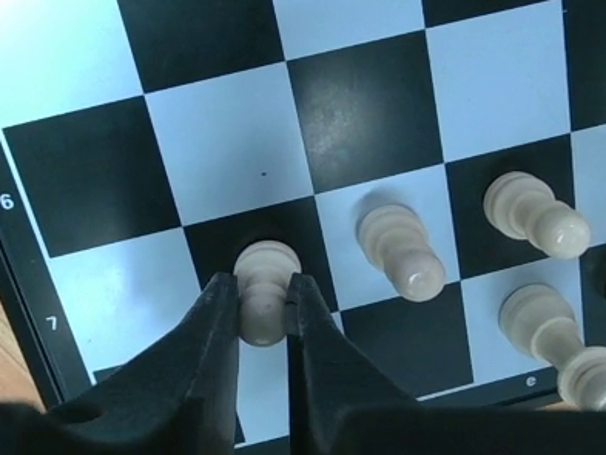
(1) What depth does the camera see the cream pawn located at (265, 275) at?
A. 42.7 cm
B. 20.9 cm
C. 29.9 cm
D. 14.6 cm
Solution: D
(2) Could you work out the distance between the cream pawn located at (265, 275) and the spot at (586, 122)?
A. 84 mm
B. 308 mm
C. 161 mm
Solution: A
